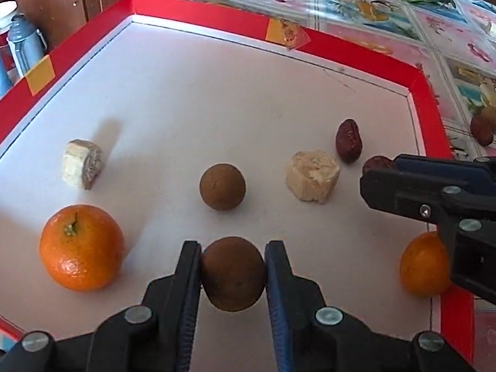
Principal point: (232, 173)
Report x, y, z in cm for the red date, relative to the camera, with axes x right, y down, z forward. 6.8, -1.6, 18.8
